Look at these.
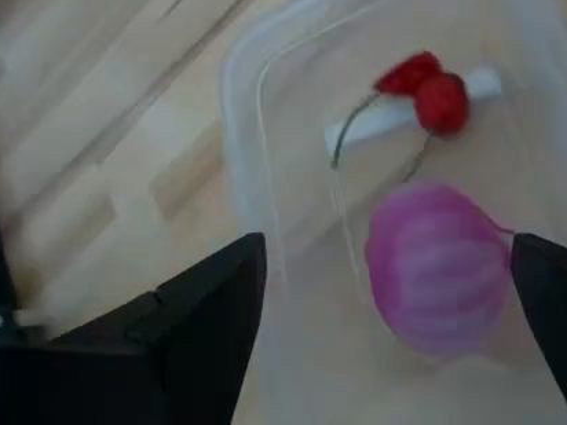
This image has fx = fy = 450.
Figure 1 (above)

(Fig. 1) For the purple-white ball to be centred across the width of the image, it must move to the left.
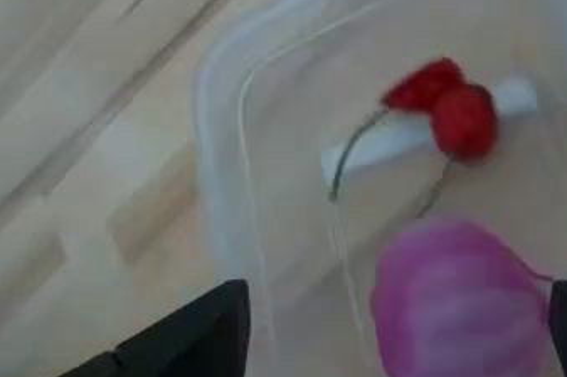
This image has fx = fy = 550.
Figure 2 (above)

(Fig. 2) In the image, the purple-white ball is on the right.
